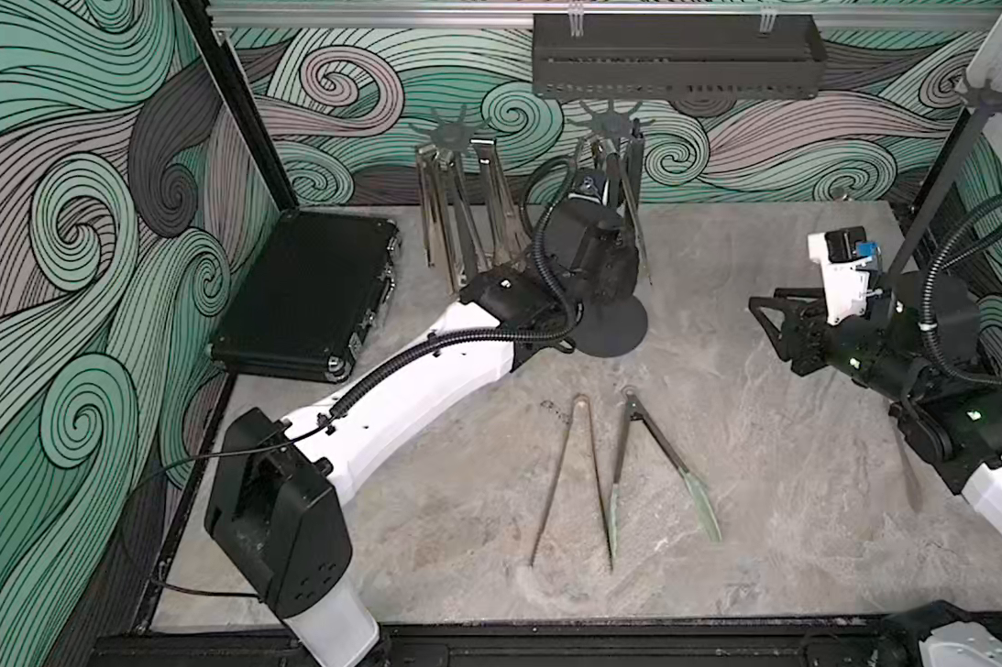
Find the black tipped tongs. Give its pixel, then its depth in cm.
(634, 144), 78.2 cm
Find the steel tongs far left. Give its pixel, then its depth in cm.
(435, 160), 73.2 cm
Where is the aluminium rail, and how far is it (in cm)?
(225, 18), 96.5 cm
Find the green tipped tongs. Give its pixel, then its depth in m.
(632, 407), 0.964 m
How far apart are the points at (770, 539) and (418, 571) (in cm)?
44.9
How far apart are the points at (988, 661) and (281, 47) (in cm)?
115.7
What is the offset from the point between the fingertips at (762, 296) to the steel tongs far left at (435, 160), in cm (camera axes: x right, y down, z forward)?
-36.3, -15.0, -1.5
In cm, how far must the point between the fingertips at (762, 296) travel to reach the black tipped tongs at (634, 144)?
22.8
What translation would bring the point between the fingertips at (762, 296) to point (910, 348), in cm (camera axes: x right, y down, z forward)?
7.8, 3.6, -17.8
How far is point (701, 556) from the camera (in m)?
0.845
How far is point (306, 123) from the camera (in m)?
1.140
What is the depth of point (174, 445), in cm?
93.5
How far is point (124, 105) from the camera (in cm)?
83.2
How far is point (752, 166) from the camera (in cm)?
122.2
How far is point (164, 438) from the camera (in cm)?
91.2
